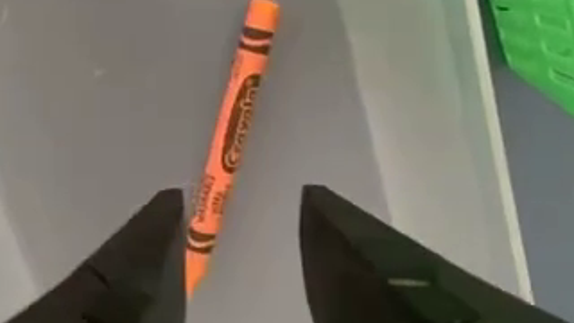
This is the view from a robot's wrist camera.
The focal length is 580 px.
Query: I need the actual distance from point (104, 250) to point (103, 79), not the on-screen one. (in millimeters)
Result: My estimate is 97 millimetres.
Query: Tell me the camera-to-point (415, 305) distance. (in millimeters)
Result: I'd say 68 millimetres.
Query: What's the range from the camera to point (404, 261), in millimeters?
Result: It's roughly 79 millimetres from the lens.
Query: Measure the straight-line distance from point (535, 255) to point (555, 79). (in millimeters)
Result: I'd say 72 millimetres.
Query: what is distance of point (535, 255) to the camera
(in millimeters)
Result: Approximately 201 millimetres.
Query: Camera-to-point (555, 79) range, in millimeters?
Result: Close to 149 millimetres.
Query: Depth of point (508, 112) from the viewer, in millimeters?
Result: I'd say 188 millimetres.
